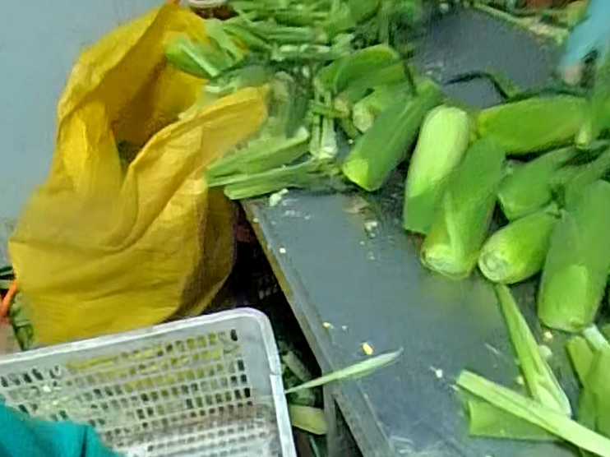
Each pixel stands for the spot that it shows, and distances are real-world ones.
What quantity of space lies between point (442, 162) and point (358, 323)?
280 mm

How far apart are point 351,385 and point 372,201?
0.320 metres

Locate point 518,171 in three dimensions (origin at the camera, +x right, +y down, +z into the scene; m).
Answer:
(0.309, -0.083, 0.843)

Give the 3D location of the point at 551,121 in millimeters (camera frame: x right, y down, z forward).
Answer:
(352, -153, 832)

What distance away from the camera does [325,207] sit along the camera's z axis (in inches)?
36.99

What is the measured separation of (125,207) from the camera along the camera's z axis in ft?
3.745

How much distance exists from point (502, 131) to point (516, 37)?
0.528 meters

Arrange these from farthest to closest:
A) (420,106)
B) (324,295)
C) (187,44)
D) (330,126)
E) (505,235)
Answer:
(187,44) > (330,126) > (324,295) > (420,106) > (505,235)

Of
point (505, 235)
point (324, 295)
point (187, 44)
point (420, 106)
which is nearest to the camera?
point (505, 235)

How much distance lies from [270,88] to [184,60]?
0.813ft

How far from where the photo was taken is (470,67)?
124.4 cm

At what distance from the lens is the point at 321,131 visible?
1.074 m

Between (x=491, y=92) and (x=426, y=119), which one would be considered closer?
(x=426, y=119)

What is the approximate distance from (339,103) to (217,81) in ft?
0.886

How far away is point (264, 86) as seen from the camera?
109.2 cm

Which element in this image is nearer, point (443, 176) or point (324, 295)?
point (443, 176)

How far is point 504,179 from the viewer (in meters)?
0.844

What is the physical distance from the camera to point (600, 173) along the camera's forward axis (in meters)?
0.789

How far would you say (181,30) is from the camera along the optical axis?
1.258 meters

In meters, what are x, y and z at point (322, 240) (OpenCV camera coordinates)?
(0.028, 0.019, 0.925)

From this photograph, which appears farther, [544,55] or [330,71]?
[544,55]

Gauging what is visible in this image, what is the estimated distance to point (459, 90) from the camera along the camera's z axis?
1262 mm

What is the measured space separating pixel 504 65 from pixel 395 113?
21.04 inches
